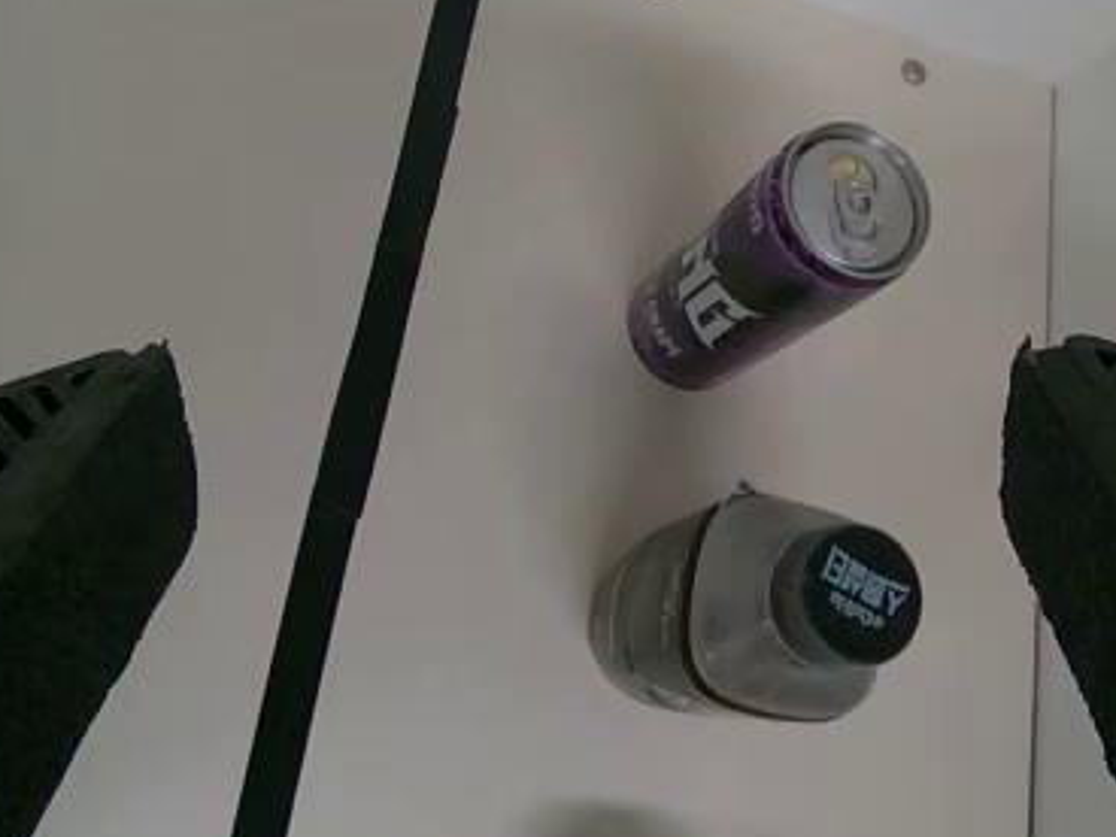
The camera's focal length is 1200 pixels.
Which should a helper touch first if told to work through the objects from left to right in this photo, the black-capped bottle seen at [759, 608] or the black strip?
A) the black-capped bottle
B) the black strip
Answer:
B)
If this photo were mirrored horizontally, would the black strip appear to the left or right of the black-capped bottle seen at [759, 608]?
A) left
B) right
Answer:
B)
